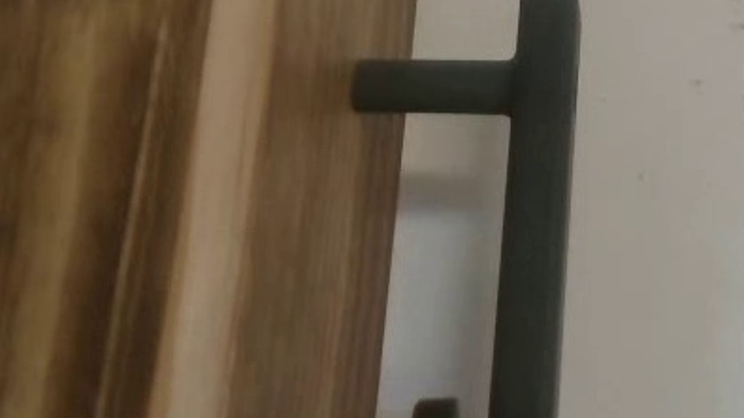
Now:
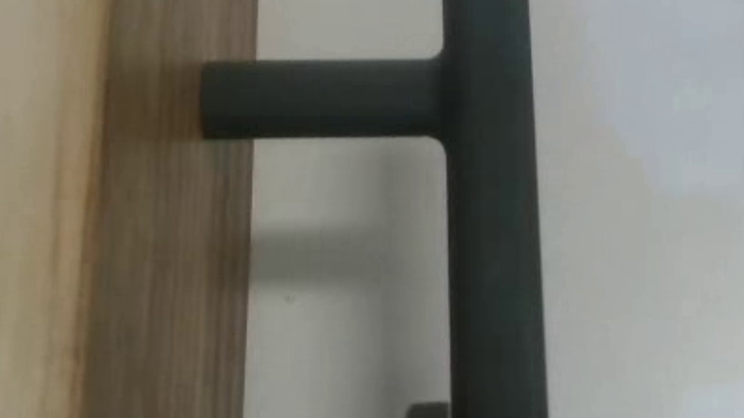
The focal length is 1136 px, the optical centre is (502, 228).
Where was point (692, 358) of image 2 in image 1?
out of view
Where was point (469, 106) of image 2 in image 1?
moved
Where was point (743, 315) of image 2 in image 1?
out of view
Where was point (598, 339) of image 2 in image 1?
out of view
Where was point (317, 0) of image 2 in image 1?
out of view
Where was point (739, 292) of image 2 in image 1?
out of view
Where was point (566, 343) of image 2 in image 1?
out of view
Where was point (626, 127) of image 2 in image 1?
out of view
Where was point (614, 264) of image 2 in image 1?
out of view
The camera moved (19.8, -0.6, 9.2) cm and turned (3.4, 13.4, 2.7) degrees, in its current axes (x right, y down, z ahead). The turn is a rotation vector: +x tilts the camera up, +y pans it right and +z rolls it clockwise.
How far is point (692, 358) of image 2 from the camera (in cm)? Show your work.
Same point in image 1: out of view, so can't triangulate
Depth by eye ≈ 25.2 cm
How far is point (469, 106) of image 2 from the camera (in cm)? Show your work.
Same point in image 1: it moved, so can't triangulate
Depth by eye ≈ 16.8 cm
